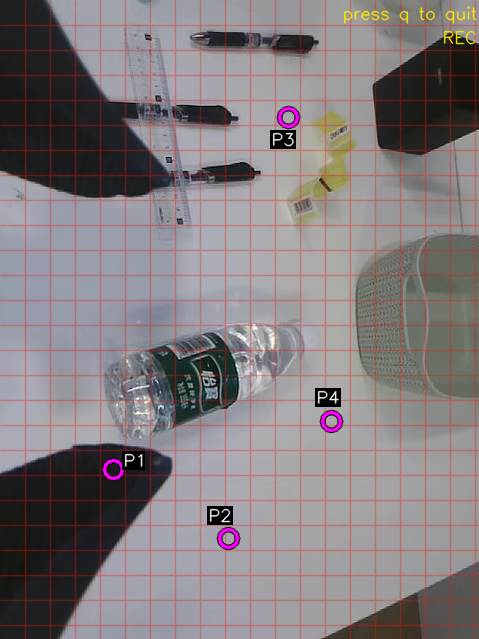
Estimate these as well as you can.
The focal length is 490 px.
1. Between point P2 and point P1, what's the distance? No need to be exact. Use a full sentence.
The actual distance between point P2 and point P1 is close to 34 cm.
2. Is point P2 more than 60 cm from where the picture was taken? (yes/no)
No
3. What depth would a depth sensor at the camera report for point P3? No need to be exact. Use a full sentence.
From where the picture was taken, point P3 is about 48 cm away.
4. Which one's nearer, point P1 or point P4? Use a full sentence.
Looking at point P1 and point P4, what sits nearer the lens is point P1.
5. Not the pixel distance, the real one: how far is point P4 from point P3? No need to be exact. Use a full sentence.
The vector from point P4 to point P3 has a length of 30 cm.
